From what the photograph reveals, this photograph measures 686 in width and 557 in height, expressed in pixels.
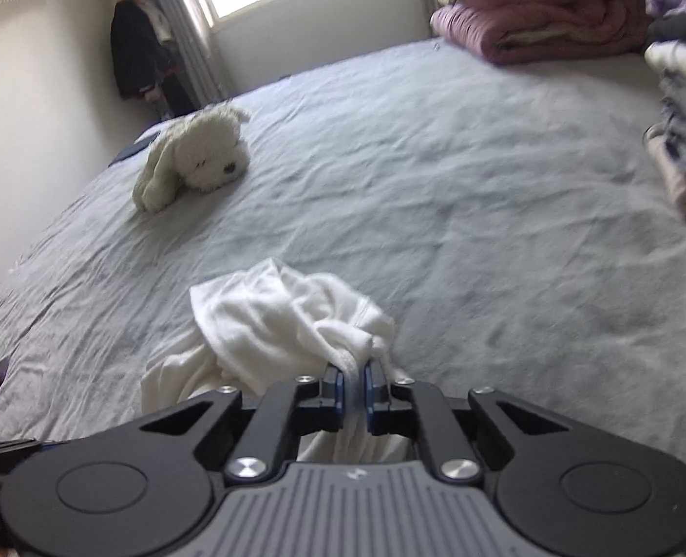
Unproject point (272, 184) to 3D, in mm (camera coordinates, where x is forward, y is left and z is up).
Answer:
(454, 92, 122)

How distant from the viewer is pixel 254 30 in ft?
6.463

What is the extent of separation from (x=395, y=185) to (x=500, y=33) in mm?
569

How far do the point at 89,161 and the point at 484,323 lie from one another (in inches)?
92.45

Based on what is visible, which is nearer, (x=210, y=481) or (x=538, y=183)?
(x=210, y=481)

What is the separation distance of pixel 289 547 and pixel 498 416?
0.054 m

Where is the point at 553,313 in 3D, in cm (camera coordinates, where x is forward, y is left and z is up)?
(18.6, -12.3, -2.1)

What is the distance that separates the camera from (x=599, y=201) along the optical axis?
9.45 inches

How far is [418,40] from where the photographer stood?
1.883 metres

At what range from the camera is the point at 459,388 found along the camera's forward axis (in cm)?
17.3

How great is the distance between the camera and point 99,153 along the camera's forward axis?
5.881 feet

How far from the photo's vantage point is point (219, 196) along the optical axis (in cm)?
49.4

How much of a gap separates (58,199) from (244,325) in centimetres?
207.0

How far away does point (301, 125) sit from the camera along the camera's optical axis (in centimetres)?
63.6

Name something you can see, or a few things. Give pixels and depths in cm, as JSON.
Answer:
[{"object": "plush dog", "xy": [196, 163], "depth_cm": 50.8}]

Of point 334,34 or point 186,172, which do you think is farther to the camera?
point 334,34

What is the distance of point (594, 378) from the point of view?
147mm
